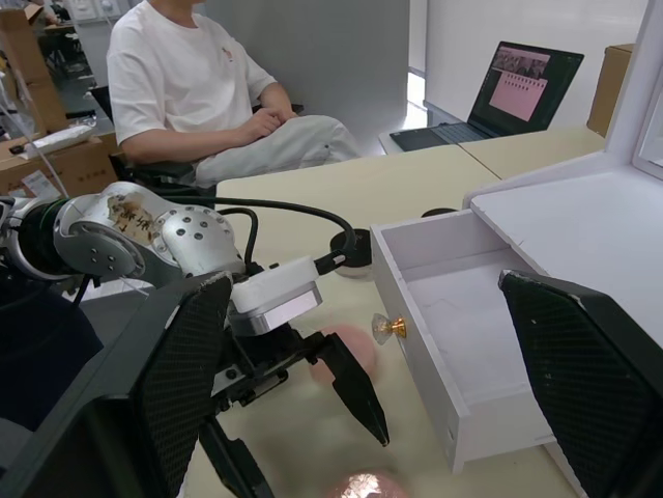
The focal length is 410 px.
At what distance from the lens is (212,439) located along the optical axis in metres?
0.21

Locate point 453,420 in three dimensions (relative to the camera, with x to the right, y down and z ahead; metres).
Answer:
(0.051, 0.073, 0.167)

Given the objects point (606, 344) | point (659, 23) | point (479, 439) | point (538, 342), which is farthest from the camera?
point (659, 23)

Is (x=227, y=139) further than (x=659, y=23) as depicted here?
Yes

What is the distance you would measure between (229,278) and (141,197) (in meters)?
0.21

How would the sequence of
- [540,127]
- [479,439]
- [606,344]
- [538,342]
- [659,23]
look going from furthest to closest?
[540,127] → [659,23] → [479,439] → [538,342] → [606,344]

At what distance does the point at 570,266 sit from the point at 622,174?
0.12 m

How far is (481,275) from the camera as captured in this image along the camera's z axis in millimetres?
276

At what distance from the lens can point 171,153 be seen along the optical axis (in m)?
1.01

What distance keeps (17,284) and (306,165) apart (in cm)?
79.7

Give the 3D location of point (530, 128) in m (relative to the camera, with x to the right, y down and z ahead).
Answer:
(0.495, -0.284, 0.990)

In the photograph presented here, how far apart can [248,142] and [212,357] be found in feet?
3.32

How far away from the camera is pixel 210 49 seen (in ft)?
3.66

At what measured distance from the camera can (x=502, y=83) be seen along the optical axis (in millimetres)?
1115

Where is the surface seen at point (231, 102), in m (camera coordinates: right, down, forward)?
(-0.277, -0.400, 1.148)

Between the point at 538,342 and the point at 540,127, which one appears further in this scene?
the point at 540,127

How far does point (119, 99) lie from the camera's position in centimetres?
98.9

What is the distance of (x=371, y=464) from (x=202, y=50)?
1130 millimetres

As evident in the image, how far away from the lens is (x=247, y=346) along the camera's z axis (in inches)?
9.08

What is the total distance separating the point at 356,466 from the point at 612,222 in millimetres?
214

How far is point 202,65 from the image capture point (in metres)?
1.09

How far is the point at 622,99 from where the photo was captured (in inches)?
10.36

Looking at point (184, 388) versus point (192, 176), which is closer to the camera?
point (184, 388)
